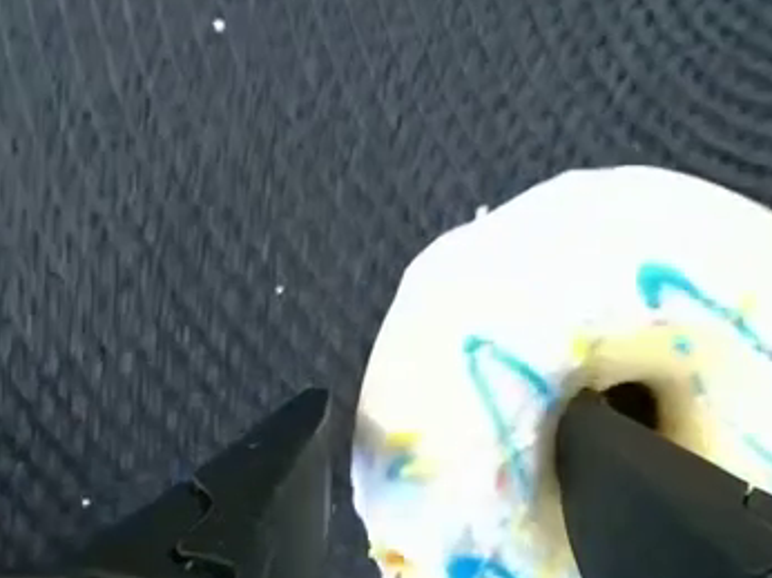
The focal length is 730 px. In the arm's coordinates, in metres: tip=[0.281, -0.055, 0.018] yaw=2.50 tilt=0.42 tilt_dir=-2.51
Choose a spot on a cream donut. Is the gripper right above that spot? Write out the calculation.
Cream donut: pixel (632, 280)
Going straight down, the gripper lands at: (458, 432)
Offset right in the picture ≈ 0.025 m
Offset up in the picture ≈ 0.022 m
Picture right, in the arm's axes = (cos(yaw), sin(yaw)) = (cos(2.50), sin(2.50)) = (-0.801, 0.598)
Picture up, in the arm's axes = (-sin(yaw), cos(yaw)) = (-0.598, -0.801)
Move = offset right × picture right + offset up × picture up = 0.025 × (-0.801, 0.598) + 0.022 × (-0.598, -0.801) = (-0.033, -0.003) m
New position = tip + move = (0.281, -0.055) + (-0.033, -0.003) = (0.248, -0.058) m
Length of the move = √((-0.033)² + (-0.003)²) = 0.033 m
Lined up (within 0.02 m)? 0.033 ≥ 0.02, so no
